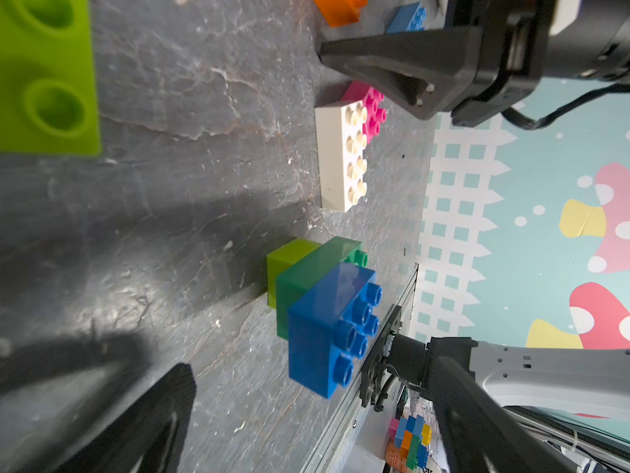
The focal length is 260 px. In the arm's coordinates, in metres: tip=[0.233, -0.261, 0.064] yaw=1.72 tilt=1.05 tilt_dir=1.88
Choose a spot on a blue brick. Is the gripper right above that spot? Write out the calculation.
Blue brick: at (332, 319)
Going straight down, the gripper lands at: (210, 329)
Gap right in the image ≈ 0.016 m
Gap up in the image ≈ 0.014 m
Image right, in the arm's axes = (cos(yaw), sin(yaw)) = (cos(1.72), sin(1.72)) = (-0.149, 0.989)
Image up, in the arm's axes = (-sin(yaw), cos(yaw)) = (-0.989, -0.149)
Move = gap right · image right + gap up · image up = 0.016 · (-0.149, 0.989) + 0.014 · (-0.989, -0.149) = (-0.016, 0.014) m
New position = tip + move = (0.233, -0.261) + (-0.016, 0.014) = (0.217, -0.247) m
Length of the move = √((-0.016)² + 0.014²) = 0.021 m
Lined up (within 0.02 m)? 0.021 ≥ 0.02, so no
